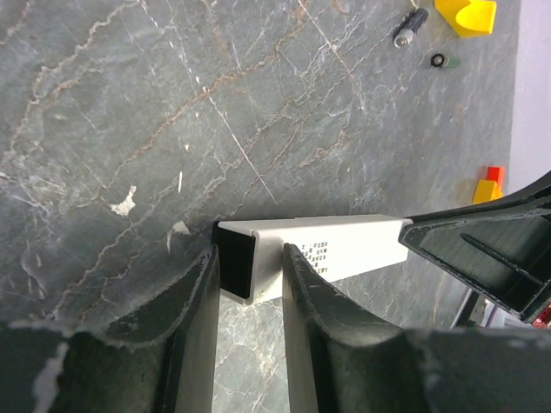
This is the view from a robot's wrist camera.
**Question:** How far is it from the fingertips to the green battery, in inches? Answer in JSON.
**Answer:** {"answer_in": 10}

